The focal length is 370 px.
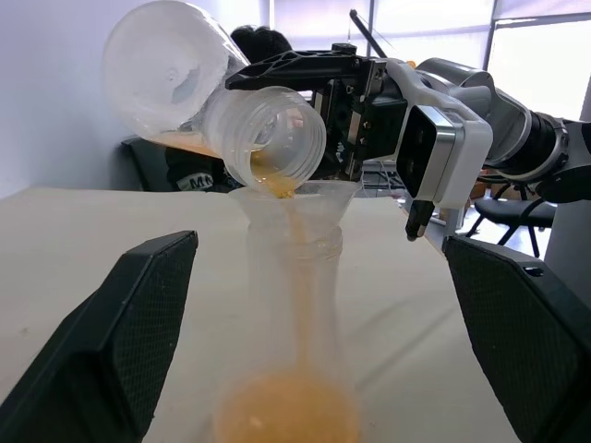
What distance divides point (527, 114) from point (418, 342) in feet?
0.661

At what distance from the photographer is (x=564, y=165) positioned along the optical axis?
298mm

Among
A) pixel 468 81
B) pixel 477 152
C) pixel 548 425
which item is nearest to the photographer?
pixel 548 425

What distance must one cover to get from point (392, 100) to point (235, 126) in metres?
0.075

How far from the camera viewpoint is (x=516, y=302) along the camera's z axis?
0.233 ft

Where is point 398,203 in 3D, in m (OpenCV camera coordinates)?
(0.188, -0.034, 0.657)

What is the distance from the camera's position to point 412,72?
0.186 meters

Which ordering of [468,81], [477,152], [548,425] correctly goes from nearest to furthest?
[548,425] → [477,152] → [468,81]

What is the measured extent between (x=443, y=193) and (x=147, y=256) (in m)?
0.126

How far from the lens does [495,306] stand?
0.077 m

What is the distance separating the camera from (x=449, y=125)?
0.146 metres

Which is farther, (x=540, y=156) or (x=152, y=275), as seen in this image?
(x=540, y=156)

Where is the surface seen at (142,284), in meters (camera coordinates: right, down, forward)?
(-0.028, 0.011, 0.067)

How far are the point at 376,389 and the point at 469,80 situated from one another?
228 mm

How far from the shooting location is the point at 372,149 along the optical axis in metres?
0.181

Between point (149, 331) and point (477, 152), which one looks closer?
point (149, 331)

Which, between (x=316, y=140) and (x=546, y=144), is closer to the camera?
(x=316, y=140)

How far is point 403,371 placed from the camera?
27.5 centimetres

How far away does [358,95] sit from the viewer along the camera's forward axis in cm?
17.5

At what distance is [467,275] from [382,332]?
0.248 metres

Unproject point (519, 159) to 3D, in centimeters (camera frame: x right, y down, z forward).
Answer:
(18.3, -5.2, 29.3)

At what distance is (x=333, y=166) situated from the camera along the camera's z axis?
19.6 centimetres

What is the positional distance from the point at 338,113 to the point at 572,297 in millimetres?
138
